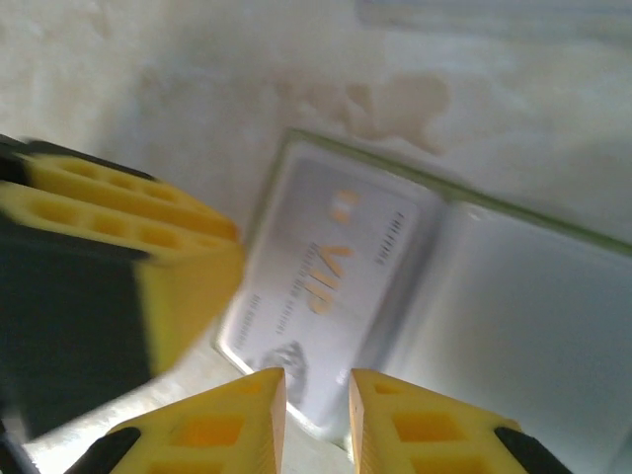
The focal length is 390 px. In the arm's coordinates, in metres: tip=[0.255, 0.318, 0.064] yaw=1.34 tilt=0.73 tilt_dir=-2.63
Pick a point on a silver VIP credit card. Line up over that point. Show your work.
Silver VIP credit card: pixel (346, 229)
Going straight down, the gripper lands at: (382, 354)
Gap right in the picture ≈ -0.014 m
Gap up in the picture ≈ 0.042 m
Picture right, in the arm's axes = (cos(yaw), sin(yaw)) = (cos(1.34), sin(1.34)) = (0.229, 0.973)
Picture up, in the arm's axes = (-sin(yaw), cos(yaw)) = (-0.973, 0.229)
Move = gap right × picture right + gap up × picture up = -0.014 × (0.229, 0.973) + 0.042 × (-0.973, 0.229) = (-0.044, -0.004) m
New position = tip + move = (0.255, 0.318) + (-0.044, -0.004) = (0.211, 0.314) m
Length of the move = √((-0.044)² + (-0.004)²) = 0.044 m
Lined up before the move (within 0.02 m)? 0.044 ≥ 0.02, so no
